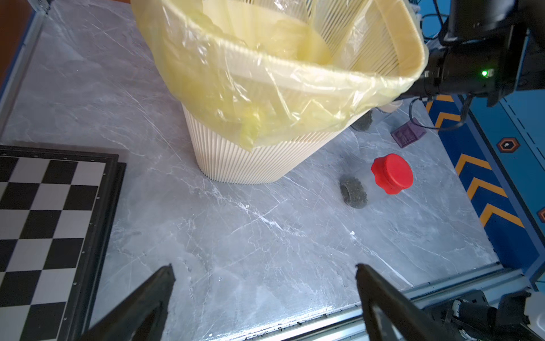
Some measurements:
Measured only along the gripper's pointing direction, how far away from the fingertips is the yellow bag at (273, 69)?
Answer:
Around 2.4 inches to go.
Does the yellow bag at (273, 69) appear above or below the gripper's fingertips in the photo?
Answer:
In the photo, the yellow bag at (273, 69) is above the gripper's fingertips.
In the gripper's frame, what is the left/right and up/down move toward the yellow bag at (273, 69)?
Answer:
Shift 0.2 inches right and 3.4 inches up.
